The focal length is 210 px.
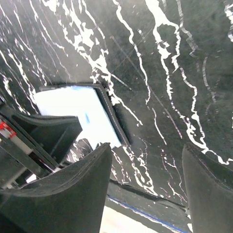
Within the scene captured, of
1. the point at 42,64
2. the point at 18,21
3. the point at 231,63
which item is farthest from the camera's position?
the point at 42,64

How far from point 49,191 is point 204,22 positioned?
0.14 m

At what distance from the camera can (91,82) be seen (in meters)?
0.28

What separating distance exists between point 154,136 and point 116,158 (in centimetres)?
12.9

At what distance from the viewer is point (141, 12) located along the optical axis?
175mm

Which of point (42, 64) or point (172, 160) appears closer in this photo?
point (172, 160)

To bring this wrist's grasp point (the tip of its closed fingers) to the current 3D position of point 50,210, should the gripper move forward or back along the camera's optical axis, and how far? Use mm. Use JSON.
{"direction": "back", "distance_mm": 86}

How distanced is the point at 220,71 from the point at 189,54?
29 mm

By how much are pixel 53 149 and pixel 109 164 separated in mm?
164

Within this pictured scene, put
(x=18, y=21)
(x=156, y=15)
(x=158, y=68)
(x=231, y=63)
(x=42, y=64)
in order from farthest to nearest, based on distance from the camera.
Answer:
(x=42, y=64)
(x=18, y=21)
(x=158, y=68)
(x=156, y=15)
(x=231, y=63)

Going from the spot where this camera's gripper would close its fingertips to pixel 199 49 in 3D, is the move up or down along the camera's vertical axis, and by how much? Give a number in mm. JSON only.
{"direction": "up", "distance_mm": 74}

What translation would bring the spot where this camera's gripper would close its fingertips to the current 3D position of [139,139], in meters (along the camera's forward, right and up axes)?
(0.142, 0.011, -0.011)

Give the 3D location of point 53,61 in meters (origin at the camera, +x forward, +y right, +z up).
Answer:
(0.318, -0.089, 0.078)

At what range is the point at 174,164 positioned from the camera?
0.27 metres

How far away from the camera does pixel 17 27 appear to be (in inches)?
12.83

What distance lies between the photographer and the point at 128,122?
0.925ft

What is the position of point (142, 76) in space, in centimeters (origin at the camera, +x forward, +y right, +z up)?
(21.7, 2.8, 4.1)

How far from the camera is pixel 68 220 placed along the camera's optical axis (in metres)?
0.07

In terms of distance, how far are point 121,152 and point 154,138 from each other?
0.09 m

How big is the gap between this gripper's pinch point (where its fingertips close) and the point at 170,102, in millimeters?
80

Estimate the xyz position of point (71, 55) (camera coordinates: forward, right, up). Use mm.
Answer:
(279, -56, 78)

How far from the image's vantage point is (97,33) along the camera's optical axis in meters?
0.23

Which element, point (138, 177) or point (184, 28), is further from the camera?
point (138, 177)

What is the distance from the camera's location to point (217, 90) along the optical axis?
168 mm

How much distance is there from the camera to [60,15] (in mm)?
248

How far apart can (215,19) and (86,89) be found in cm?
18.5
